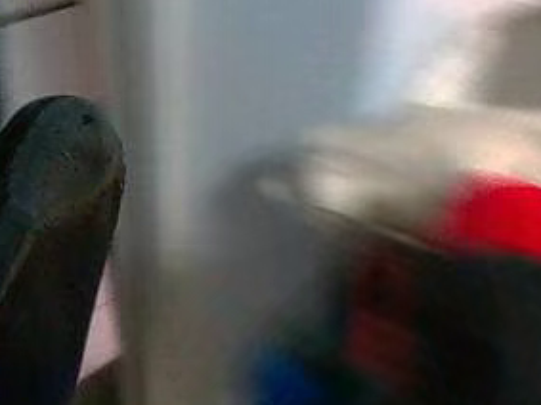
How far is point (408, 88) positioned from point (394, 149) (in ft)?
0.196

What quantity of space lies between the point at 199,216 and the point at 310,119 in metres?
0.126

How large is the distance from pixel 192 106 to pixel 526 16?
174mm

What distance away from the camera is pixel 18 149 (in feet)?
0.267

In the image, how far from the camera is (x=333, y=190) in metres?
0.275

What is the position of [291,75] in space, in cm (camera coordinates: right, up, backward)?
(0.9, 5.6, -34.1)

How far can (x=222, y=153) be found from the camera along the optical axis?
405 mm

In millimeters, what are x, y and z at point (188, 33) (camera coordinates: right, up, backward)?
(-42, 85, -384)

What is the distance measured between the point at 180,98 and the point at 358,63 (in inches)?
5.19

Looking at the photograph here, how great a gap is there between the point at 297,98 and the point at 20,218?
281mm

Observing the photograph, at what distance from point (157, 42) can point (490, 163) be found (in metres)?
0.216

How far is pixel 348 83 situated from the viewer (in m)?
0.317

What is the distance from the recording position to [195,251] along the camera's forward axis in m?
0.466

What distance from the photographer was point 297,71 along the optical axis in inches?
13.29

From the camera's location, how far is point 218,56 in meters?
0.374

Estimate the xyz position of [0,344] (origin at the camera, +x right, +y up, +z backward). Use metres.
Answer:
(-0.021, -0.011, -0.064)

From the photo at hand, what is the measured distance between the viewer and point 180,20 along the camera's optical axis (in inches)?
15.11

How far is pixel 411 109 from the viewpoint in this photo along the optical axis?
316mm
